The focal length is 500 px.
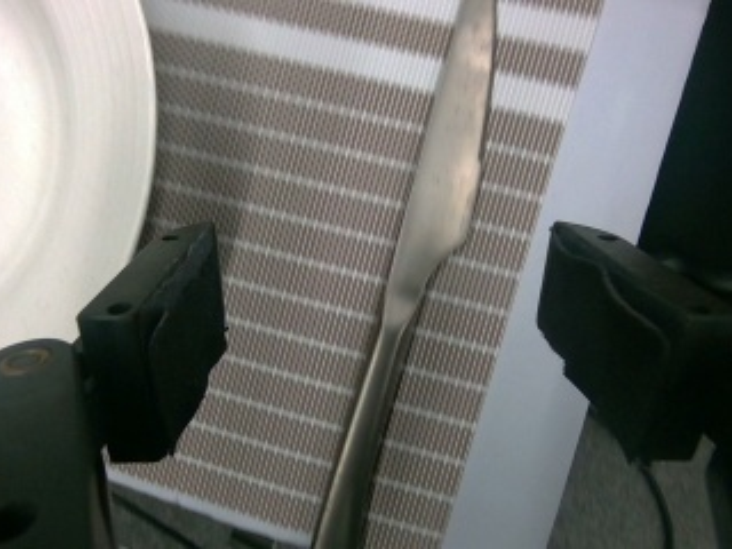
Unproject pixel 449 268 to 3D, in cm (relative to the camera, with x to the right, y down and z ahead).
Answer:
(2.7, -0.2, 16.2)

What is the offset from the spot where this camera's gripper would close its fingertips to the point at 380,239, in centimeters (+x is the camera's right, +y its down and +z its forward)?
(0.4, -0.7, 5.5)

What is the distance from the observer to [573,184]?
15.9cm

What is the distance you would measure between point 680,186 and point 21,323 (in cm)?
21.0

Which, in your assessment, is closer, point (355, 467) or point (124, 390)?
point (124, 390)

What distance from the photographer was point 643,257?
88 mm

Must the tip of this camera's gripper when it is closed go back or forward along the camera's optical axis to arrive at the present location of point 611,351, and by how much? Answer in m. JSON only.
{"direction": "back", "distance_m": 0.023}

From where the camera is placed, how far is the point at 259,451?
167mm

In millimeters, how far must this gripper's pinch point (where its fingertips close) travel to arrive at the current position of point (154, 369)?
51

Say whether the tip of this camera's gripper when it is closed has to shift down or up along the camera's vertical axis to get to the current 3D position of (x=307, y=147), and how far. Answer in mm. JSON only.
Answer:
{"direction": "up", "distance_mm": 37}

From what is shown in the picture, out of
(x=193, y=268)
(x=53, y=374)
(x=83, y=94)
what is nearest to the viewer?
(x=53, y=374)

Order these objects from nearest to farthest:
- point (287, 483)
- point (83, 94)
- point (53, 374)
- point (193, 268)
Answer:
point (53, 374) < point (193, 268) < point (83, 94) < point (287, 483)

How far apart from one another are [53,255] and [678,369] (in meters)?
0.164

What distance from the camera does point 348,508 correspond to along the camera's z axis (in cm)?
16.3

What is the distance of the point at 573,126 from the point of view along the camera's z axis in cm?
15.9

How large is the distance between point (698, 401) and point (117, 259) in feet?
0.444

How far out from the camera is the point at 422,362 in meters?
0.163

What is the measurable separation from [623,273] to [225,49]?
0.465 ft

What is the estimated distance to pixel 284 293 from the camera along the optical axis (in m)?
0.165

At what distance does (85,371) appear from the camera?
0.070 m

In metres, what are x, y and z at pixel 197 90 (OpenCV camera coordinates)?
(-0.057, -0.062, 0.165)

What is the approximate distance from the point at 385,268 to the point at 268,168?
5.1 centimetres

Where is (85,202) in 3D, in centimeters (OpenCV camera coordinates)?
(-8.5, -2.2, 14.7)

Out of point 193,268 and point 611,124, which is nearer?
point 193,268

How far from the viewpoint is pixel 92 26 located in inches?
5.59

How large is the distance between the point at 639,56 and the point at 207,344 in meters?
0.155

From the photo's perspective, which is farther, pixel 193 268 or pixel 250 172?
pixel 250 172
